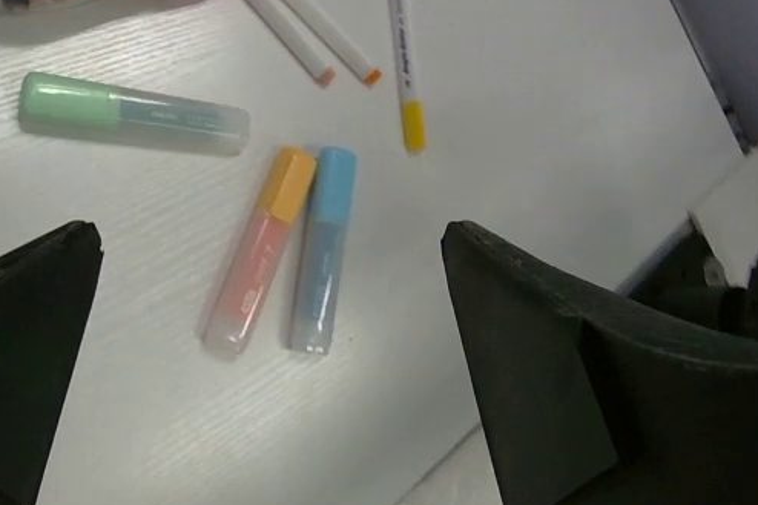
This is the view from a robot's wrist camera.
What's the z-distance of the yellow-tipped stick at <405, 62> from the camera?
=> About 40.1 centimetres.
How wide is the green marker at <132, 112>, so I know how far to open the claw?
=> About 2.9 centimetres.
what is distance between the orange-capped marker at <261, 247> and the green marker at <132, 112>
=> About 9.8 centimetres.
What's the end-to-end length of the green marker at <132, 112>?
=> About 11.8 centimetres.
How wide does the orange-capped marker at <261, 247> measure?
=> About 2.3 centimetres.
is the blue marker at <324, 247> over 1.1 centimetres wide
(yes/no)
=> Yes.
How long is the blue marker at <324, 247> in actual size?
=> About 11.6 centimetres.
